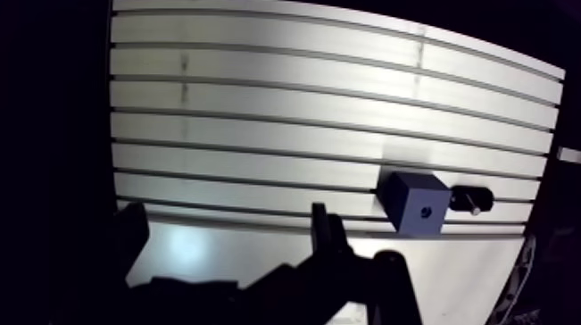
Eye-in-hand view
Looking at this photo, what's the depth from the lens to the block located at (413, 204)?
47.3cm
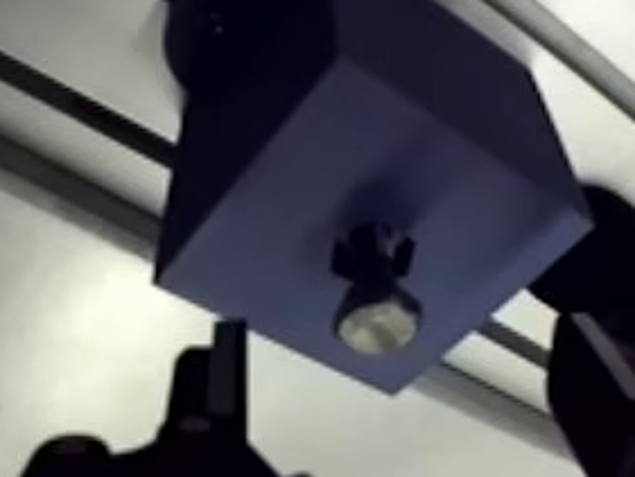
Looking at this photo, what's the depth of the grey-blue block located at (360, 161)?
18.1cm
